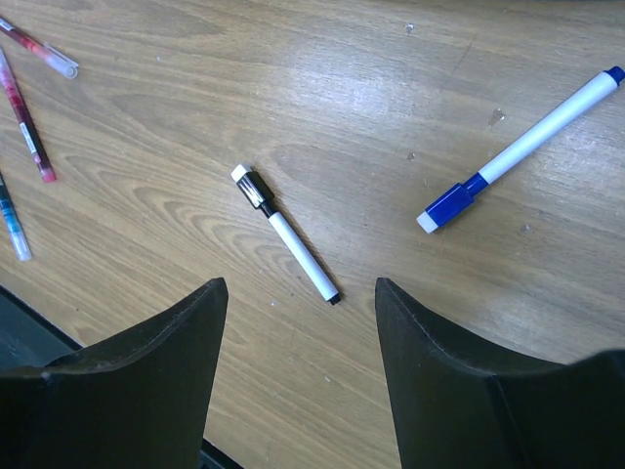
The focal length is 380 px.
From the camera's view, which way should the gripper move to get away from the blue pen seen at (459, 197): left or right?
Answer: left
If paint floods the photo upward from the bottom, does the blue pen seen at (459, 197) stay clear of it longer than the red pen seen at (26, 126)?
Answer: no
To move the view from the red pen seen at (26, 126) over to the blue pen seen at (459, 197), should the frame pan right or left?
Answer: right
